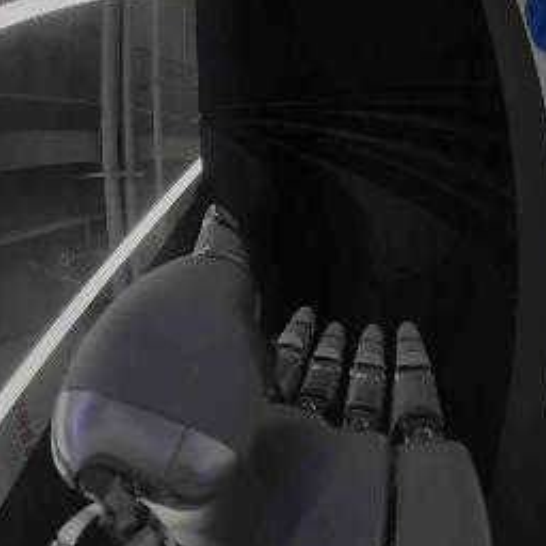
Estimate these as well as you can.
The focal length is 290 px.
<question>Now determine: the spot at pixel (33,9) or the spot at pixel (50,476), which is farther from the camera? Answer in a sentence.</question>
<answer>The spot at pixel (33,9) is farther.</answer>
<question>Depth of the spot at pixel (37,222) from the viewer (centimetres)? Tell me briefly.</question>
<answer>Depth: 180 cm.</answer>
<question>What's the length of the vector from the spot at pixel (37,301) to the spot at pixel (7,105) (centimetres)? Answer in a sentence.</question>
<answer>I get 136 cm.</answer>
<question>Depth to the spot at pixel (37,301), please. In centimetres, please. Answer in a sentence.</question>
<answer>It's about 204 cm away.</answer>
